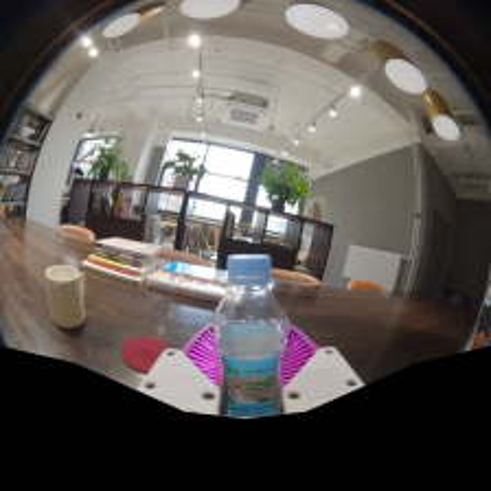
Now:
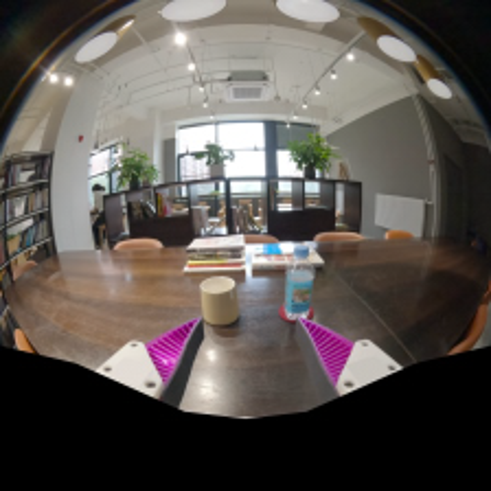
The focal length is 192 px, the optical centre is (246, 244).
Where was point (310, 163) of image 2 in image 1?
[281, 196]
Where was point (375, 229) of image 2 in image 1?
[341, 279]
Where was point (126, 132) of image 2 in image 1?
[124, 128]
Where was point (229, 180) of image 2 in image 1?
[188, 194]
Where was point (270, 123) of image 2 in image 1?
[260, 156]
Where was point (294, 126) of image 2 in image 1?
[283, 163]
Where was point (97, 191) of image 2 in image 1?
[76, 175]
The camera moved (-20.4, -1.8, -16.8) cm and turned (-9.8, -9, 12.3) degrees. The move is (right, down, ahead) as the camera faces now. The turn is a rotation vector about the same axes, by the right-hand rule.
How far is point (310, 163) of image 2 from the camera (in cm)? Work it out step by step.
Match in image 1: (281, 196)
Lens distortion: too large to triangulate
Depth by eye ≈ 185.7 cm
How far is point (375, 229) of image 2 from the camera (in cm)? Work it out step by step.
Match in image 1: (341, 279)
Lens distortion: too large to triangulate
Depth by eye ≈ 375.6 cm
